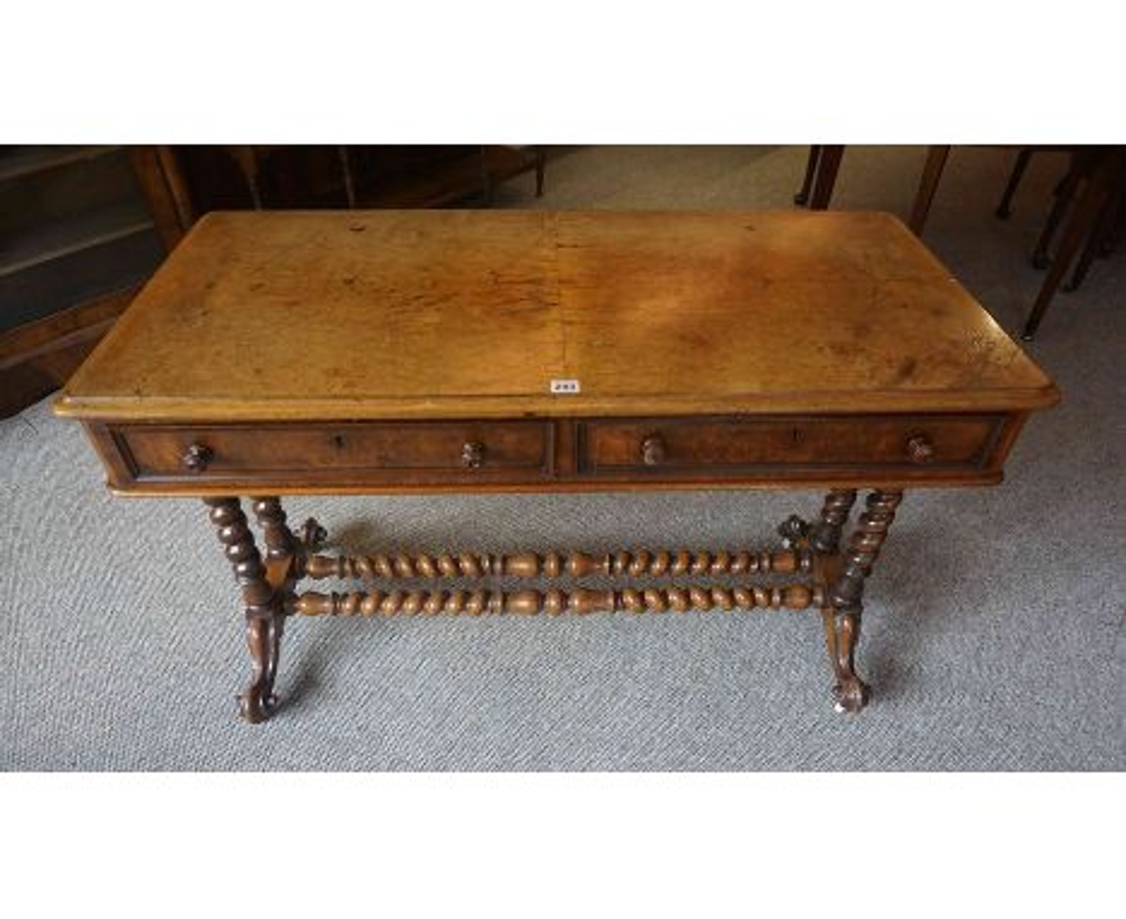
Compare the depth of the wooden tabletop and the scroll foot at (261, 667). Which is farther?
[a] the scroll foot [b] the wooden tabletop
[a] the scroll foot
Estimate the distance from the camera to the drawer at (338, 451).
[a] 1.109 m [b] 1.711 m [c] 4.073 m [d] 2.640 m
[a] 1.109 m
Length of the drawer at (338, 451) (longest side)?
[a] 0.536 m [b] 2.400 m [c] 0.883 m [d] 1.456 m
[a] 0.536 m
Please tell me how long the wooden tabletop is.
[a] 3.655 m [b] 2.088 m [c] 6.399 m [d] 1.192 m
[d] 1.192 m
